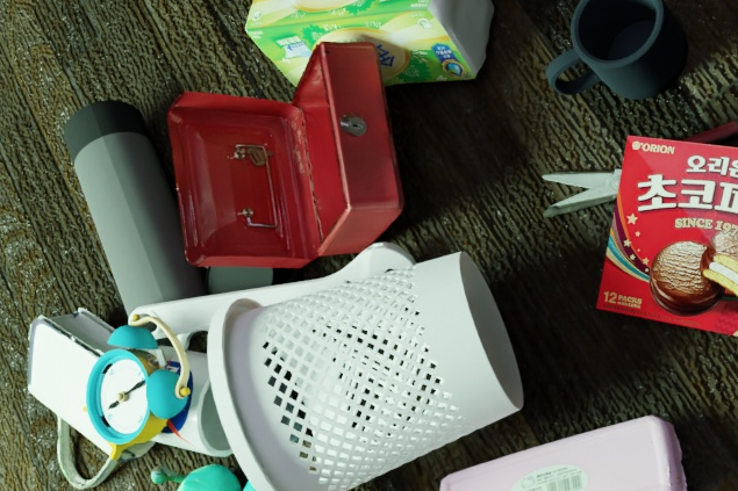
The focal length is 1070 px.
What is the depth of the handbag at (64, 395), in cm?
108.7
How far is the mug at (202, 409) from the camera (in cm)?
100.0
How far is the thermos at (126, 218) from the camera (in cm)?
105.9
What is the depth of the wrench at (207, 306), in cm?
95.7
